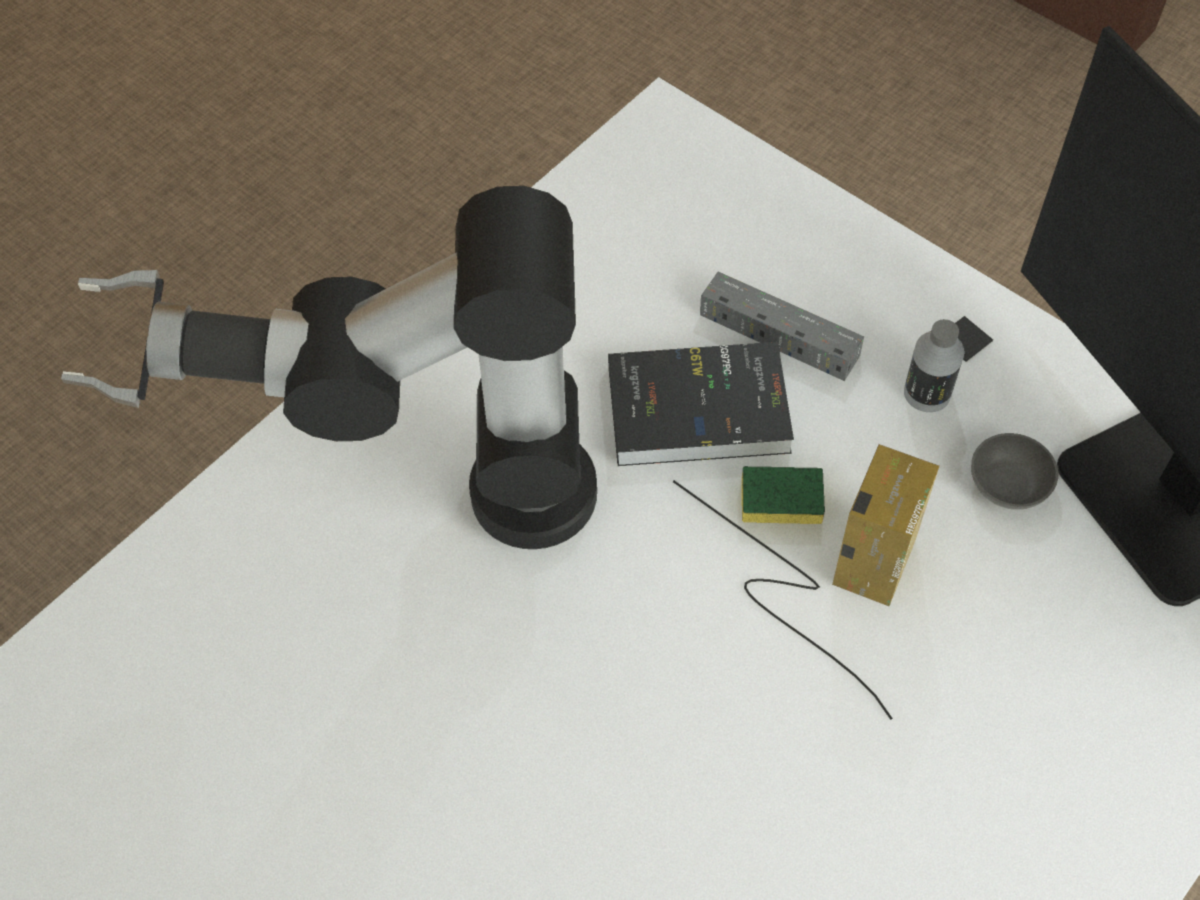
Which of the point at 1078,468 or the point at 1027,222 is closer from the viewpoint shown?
the point at 1078,468

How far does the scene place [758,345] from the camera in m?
1.834

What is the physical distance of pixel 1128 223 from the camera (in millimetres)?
1589

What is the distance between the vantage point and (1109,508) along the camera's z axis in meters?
1.733

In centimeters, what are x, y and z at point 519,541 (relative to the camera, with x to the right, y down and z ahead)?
(-8.9, 10.1, 171.3)

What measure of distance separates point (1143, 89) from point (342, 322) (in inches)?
31.16

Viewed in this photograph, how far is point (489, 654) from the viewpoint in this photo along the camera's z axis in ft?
5.461

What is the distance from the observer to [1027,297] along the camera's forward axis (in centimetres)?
276.0

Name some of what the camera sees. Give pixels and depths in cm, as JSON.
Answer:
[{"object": "bottle", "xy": [934, 367], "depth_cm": 174.2}]

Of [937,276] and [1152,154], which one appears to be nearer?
[1152,154]

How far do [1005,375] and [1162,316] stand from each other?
26.4cm

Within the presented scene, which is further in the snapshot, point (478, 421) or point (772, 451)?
point (772, 451)

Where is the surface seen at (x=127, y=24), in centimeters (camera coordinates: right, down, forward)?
(-96.2, -86.7, 316.6)

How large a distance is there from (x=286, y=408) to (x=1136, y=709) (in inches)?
36.25

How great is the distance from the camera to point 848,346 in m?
1.818

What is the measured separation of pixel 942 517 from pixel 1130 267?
0.338m

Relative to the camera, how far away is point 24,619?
8.081 ft

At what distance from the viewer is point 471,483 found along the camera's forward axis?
5.699ft
